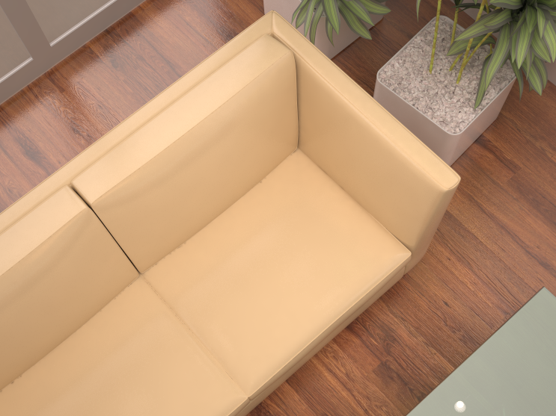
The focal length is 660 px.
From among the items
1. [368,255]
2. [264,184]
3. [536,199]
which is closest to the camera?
[368,255]

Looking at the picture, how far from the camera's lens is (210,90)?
2120 millimetres

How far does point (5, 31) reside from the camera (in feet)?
9.47

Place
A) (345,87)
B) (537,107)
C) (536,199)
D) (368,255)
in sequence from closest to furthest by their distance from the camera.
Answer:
(345,87)
(368,255)
(536,199)
(537,107)

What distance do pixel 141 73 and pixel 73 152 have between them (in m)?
0.49

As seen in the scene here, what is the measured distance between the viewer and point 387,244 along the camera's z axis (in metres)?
2.32

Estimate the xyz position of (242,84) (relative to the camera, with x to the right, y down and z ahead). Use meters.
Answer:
(-0.11, -0.38, 2.12)

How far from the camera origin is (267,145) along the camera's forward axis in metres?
2.33

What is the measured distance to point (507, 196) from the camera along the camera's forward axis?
2839mm

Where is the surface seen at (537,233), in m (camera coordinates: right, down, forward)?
(1.08, 0.11, 2.76)

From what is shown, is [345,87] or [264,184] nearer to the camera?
[345,87]

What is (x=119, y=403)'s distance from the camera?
2.10 metres

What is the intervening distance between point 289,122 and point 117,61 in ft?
4.00

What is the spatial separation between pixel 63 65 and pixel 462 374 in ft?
7.62

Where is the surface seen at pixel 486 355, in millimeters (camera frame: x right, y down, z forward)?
(640, 451, 1993)

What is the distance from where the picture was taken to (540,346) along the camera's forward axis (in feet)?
6.56

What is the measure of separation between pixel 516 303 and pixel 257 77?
1.39 metres

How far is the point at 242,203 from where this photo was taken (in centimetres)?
242

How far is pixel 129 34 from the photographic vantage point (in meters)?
3.28

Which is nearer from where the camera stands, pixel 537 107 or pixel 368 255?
pixel 368 255

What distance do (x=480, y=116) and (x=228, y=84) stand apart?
111 cm

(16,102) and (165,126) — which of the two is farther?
(16,102)

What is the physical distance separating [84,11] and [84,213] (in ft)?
4.92
